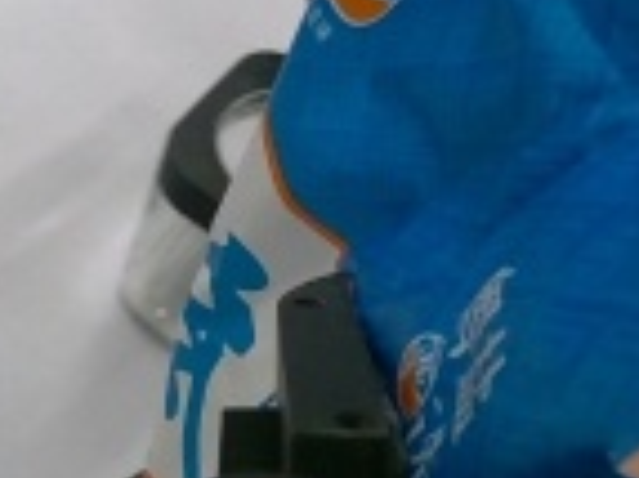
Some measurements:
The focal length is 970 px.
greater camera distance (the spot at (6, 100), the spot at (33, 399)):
The spot at (6, 100)
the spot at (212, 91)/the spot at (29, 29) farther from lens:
The spot at (29, 29)
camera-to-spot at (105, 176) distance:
37.9 cm
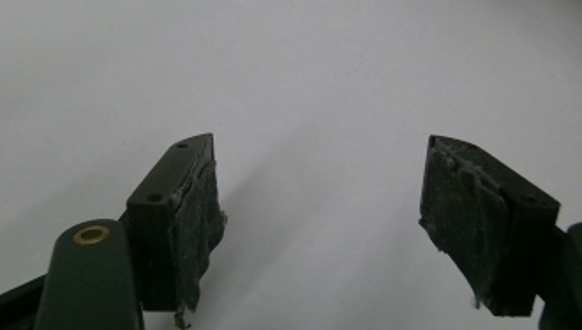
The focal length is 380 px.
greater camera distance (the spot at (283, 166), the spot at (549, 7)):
The spot at (549, 7)
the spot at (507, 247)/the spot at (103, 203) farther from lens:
The spot at (103, 203)
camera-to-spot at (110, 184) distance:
12.5 cm
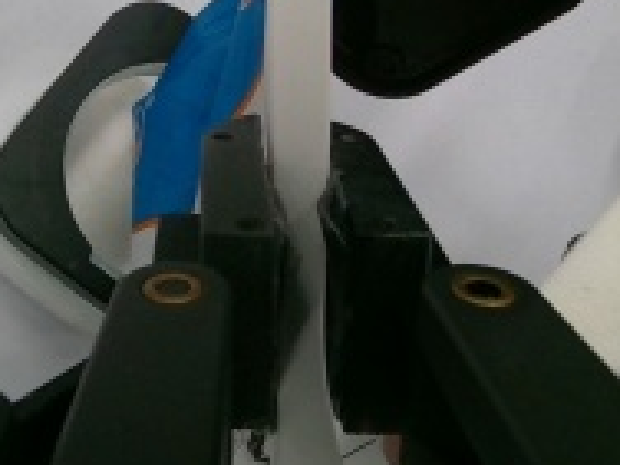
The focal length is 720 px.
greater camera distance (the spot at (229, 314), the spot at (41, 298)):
The spot at (41, 298)
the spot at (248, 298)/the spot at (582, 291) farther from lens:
The spot at (582, 291)
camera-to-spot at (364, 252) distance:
8.2 cm
